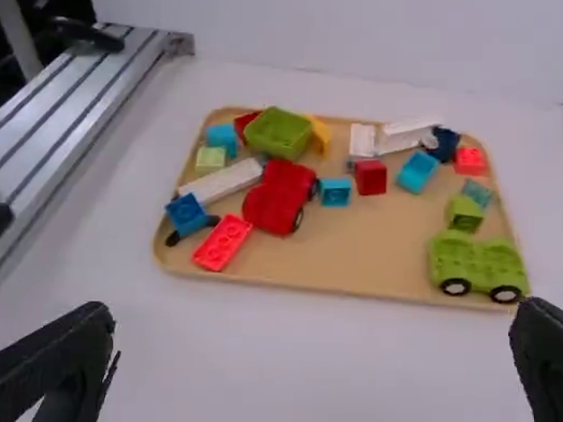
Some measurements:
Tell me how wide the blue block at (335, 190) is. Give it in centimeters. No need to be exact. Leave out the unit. 3
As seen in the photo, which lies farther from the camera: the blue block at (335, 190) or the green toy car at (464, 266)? blue block
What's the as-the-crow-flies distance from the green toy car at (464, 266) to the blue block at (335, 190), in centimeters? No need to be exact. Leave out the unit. 15
